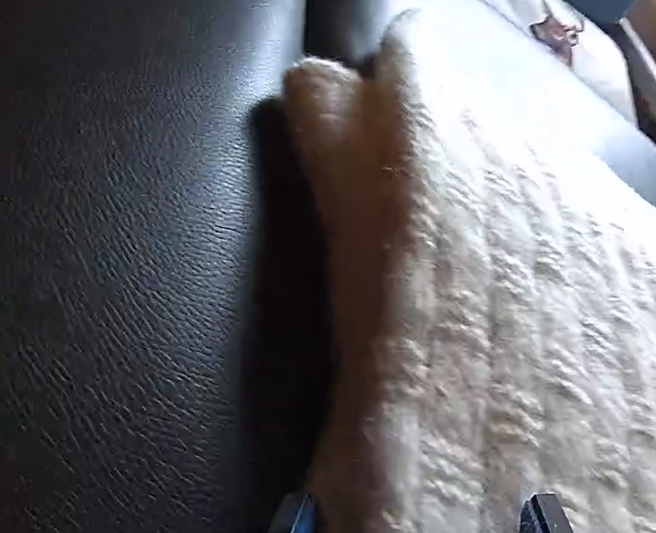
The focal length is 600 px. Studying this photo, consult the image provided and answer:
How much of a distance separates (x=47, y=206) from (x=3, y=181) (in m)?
0.014

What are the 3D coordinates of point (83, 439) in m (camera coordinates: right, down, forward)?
(-0.052, 0.034, 0.114)

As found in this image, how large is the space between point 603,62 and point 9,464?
0.984 m

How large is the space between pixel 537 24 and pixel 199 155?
755 millimetres

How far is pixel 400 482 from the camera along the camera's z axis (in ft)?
0.373

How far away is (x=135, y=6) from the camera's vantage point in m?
0.199

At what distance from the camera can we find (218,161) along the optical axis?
0.593ft

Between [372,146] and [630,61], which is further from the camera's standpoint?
[630,61]

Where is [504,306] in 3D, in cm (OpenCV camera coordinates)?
(4.6, 1.0, 15.3)

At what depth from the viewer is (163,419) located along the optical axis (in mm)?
127

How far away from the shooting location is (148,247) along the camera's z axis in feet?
0.492

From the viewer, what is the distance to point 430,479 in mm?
118

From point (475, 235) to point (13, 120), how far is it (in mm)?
133

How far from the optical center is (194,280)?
153 millimetres

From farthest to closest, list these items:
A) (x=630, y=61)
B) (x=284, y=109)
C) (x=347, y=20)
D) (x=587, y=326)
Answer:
(x=630, y=61)
(x=347, y=20)
(x=284, y=109)
(x=587, y=326)

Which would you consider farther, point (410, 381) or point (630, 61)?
point (630, 61)

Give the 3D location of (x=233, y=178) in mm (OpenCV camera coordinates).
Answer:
(-29, -27, 180)

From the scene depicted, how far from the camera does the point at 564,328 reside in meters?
0.163

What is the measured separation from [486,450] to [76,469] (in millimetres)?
90

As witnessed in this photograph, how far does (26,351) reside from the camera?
0.118 metres

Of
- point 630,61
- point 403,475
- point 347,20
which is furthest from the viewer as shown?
point 630,61

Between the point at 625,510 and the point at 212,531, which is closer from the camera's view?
the point at 212,531

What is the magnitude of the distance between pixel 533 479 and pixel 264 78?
6.56 inches
